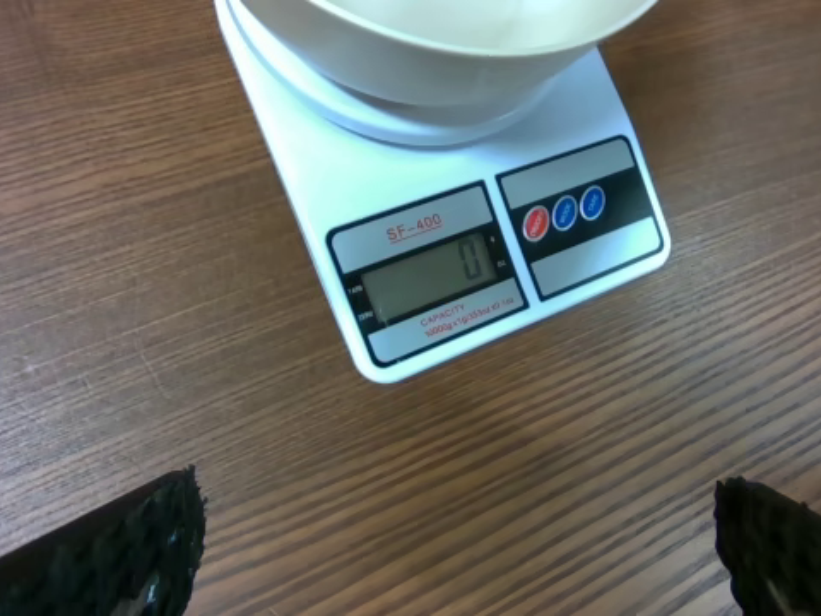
[request] To get my fingers lined up with the scale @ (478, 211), which way and how far do I move sideways (centimeters)? Tell me briefly.
[reply] Approximately 0.2 centimetres to the right.
[request] Tell me the distance from the viewpoint to the scale. [centimeters] Tell me briefly.
[reply] Roughly 22.3 centimetres from the viewpoint.
[request] Along the gripper's own up/down axis, how far is the white bowl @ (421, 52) from the gripper's pointing line (centimeters)? Answer in a sentence.
[reply] That's 6.9 centimetres up, gripper frame.
